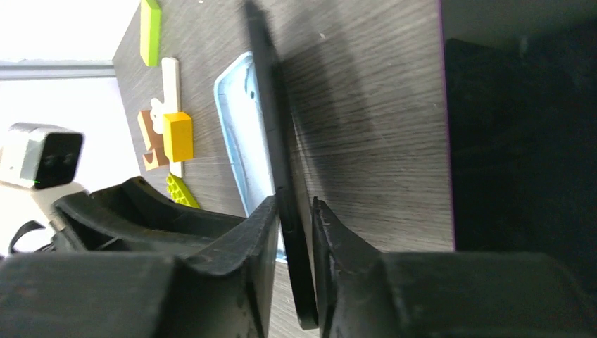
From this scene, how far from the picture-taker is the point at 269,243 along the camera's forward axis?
0.11 m

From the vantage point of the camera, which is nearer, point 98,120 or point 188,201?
point 188,201

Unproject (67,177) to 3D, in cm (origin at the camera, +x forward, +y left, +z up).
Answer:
(23.0, 17.7, -0.5)

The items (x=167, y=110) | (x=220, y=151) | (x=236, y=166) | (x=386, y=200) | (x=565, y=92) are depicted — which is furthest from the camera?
(x=167, y=110)

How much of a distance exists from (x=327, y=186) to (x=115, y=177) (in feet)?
2.07

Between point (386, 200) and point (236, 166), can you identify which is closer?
point (386, 200)

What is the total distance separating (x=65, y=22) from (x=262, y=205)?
0.53 meters

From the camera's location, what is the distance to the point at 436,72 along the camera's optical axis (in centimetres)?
12.3

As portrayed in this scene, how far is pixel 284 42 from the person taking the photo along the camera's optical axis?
0.19m

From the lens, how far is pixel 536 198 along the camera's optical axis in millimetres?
102

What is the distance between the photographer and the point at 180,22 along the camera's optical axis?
0.30m

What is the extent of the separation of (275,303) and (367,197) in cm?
16.6

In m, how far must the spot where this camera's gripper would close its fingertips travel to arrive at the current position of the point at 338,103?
0.06

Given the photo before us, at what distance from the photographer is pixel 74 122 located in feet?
2.01

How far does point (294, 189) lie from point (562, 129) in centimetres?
9.2

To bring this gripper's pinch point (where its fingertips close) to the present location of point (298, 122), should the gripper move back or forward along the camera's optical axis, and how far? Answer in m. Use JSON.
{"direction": "forward", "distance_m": 0.045}

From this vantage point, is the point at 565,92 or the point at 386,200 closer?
the point at 565,92

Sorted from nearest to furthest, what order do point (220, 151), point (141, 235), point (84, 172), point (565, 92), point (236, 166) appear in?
1. point (565, 92)
2. point (141, 235)
3. point (236, 166)
4. point (220, 151)
5. point (84, 172)

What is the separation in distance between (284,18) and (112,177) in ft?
2.05

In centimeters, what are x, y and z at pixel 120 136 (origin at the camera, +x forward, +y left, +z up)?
(66.3, 39.5, 7.3)

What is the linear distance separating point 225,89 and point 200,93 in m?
0.06

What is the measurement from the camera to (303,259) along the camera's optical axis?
12.0 centimetres

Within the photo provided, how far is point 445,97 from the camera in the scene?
0.12 metres

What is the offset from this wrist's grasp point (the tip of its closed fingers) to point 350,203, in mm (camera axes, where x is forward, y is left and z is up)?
(27, -32, -3)

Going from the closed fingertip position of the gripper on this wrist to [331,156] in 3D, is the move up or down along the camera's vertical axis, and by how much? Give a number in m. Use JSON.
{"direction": "up", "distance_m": 0.025}

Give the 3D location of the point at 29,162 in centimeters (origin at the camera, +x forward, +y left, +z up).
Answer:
(20.2, 18.2, 0.5)

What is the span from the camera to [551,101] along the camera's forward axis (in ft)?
0.31
